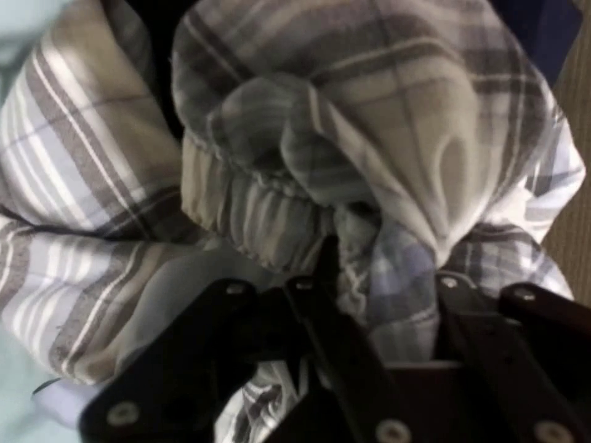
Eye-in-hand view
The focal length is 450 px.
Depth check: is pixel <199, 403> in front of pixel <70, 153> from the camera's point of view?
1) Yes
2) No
1) Yes
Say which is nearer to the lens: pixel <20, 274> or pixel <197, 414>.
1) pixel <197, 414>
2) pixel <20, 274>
1) pixel <197, 414>
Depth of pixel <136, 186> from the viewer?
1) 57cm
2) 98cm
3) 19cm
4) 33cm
3) 19cm
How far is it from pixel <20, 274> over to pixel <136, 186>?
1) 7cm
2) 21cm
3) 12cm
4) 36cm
1) 7cm
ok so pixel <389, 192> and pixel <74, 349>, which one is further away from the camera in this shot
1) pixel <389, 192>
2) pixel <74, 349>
2) pixel <74, 349>
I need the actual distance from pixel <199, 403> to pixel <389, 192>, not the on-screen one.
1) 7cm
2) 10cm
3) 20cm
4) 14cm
1) 7cm
